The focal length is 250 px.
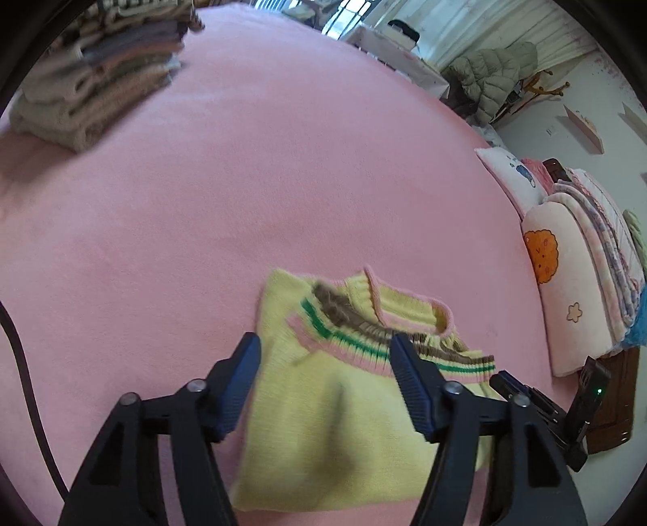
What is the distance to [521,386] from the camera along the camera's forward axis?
0.718 ft

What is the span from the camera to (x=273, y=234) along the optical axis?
226mm

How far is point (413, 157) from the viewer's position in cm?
45.2

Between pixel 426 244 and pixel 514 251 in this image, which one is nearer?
pixel 426 244

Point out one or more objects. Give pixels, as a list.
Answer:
- small yellow knit sweater [336,409]

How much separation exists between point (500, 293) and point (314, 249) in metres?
0.448

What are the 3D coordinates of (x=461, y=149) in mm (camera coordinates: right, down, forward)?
(514, -467, 733)

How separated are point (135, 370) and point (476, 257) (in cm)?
54.1

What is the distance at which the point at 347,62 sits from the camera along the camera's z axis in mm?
581

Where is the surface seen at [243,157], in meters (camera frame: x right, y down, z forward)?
(-0.086, -0.129, 0.242)

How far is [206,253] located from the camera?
7.42 inches

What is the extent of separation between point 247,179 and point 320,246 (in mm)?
103

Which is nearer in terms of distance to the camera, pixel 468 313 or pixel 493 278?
pixel 468 313

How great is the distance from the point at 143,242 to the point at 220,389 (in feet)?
0.516

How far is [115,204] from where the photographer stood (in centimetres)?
15.7

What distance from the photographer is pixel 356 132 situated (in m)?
0.377

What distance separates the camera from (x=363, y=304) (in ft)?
0.752

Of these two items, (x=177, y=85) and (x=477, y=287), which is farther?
(x=477, y=287)
